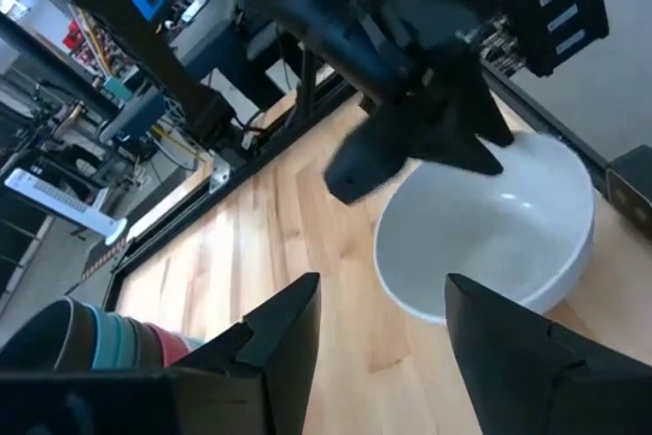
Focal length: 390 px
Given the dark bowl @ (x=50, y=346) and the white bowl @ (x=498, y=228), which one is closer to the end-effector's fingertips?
the white bowl
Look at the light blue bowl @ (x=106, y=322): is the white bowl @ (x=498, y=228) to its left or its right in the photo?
right
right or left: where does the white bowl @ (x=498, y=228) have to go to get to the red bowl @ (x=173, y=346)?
left
